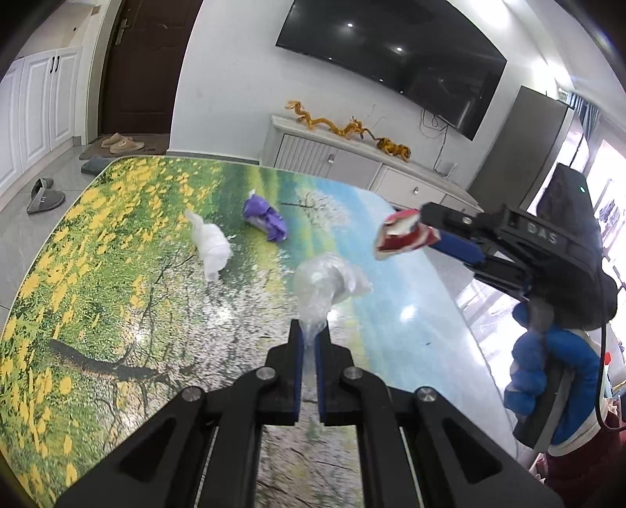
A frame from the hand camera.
Input: Compared with the spot now at the image centre, does the white tissue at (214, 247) slip out of the picture earlier or later when the camera turns left?
Output: later
Input: To get rid of the white tissue with a single half-width crop, which side should I cut away, left or right?
Output: left
